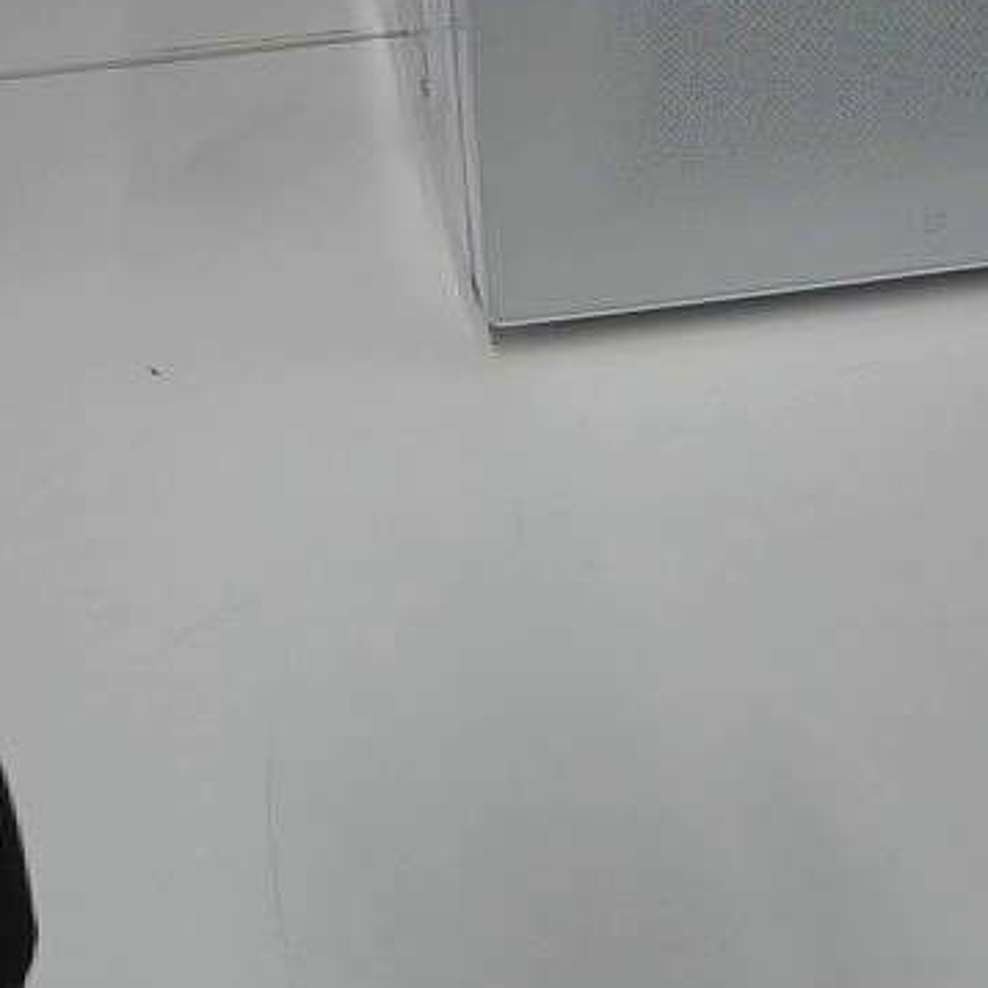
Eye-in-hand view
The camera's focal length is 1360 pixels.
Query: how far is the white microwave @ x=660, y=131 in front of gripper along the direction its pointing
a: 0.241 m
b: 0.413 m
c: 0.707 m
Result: b
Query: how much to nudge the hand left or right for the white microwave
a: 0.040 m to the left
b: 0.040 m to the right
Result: b
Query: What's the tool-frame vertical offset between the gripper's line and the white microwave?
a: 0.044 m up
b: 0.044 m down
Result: a
